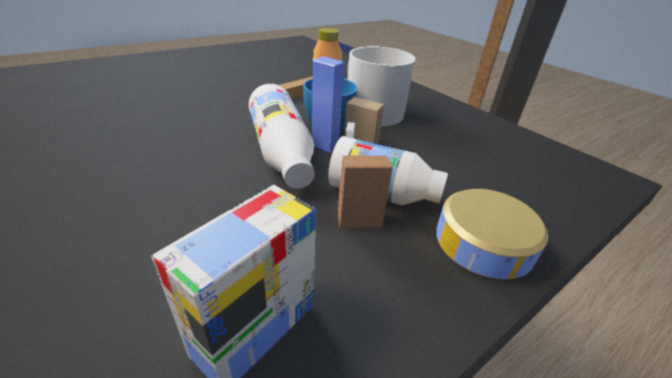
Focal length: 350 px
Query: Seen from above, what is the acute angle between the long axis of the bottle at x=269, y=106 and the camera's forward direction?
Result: 20 degrees
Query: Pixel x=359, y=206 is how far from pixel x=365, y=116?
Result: 14 cm
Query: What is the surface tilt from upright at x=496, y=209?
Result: 90 degrees
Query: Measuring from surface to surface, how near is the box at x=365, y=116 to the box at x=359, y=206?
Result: 11 cm
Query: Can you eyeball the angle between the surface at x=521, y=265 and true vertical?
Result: 0 degrees
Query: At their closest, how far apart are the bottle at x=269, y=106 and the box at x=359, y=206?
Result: 4 cm
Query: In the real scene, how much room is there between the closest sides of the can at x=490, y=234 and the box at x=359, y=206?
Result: 5 cm
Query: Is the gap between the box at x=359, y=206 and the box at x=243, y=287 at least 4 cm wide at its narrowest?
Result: Yes
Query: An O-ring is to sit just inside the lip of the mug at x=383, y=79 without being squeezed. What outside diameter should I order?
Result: 9 cm
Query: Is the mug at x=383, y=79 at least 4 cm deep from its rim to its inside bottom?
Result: Yes
